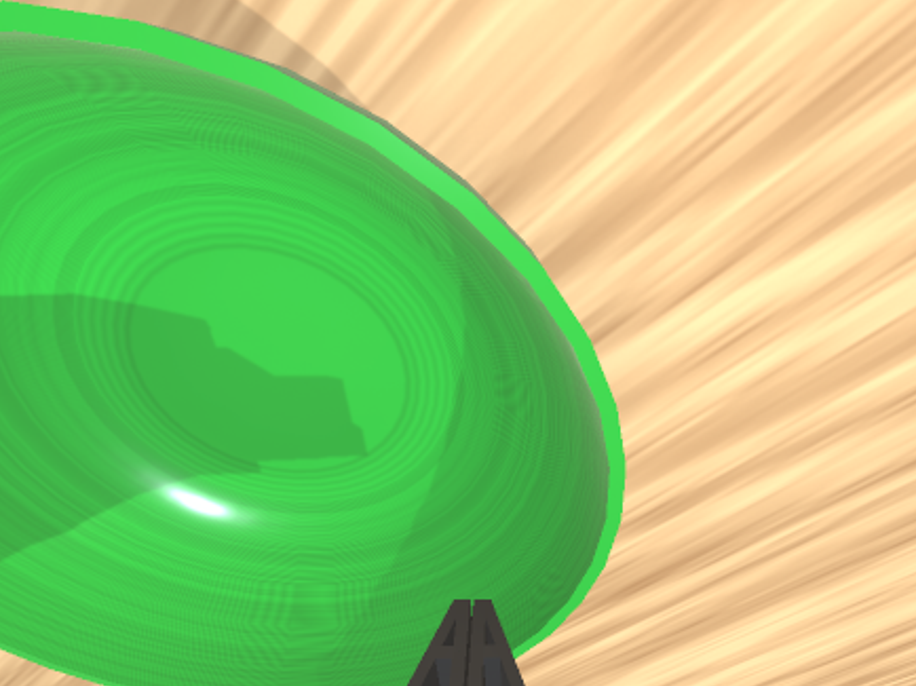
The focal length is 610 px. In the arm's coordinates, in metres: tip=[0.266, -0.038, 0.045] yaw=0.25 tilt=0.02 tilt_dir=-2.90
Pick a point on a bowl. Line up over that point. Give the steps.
Bowl: pixel (233, 376)
Going straight down, the gripper lands at: (482, 495)
Error right in the picture ≈ -0.061 m
Error up in the picture ≈ 0.030 m
Picture right, in the arm's axes = (cos(yaw), sin(yaw)) = (cos(0.25), sin(0.25)) = (0.969, 0.247)
Picture up, in the arm's axes = (-sin(yaw), cos(yaw)) = (-0.247, 0.969)
Move = error right · picture right + error up · picture up = -0.061 · (0.969, 0.247) + 0.030 · (-0.247, 0.969) = (-0.067, 0.014) m
New position = tip + move = (0.266, -0.038) + (-0.067, 0.014) = (0.199, -0.024) m
Distance to move = √((-0.067)² + 0.014²) = 0.068 m
Lined up already (within 0.02 m)? 0.068 ≥ 0.02, so no
